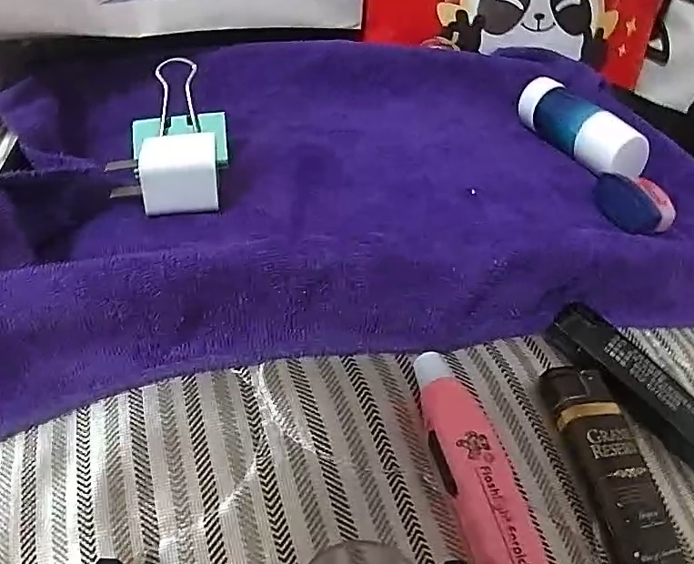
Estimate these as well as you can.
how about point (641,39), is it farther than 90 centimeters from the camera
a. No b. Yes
a. No
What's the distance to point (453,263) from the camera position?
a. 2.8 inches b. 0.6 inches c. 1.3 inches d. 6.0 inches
d. 6.0 inches
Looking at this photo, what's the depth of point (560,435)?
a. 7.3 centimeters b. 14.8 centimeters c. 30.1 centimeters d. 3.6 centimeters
b. 14.8 centimeters
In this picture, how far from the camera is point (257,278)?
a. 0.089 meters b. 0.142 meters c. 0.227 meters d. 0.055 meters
b. 0.142 meters
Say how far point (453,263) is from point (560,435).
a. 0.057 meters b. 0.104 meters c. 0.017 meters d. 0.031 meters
a. 0.057 meters
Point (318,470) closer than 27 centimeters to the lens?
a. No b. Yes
b. Yes
